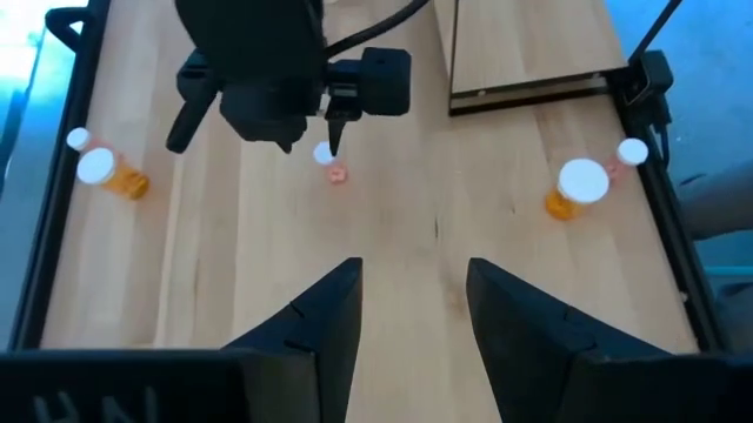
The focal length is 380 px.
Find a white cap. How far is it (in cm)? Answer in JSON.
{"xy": [584, 178], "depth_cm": 36.4}
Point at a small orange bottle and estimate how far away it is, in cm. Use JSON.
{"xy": [102, 170], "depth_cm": 43.9}
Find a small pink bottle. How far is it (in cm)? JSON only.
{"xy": [631, 154], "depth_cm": 37.1}
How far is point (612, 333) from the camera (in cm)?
6.5
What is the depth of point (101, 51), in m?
0.595
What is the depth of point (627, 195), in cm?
42.1
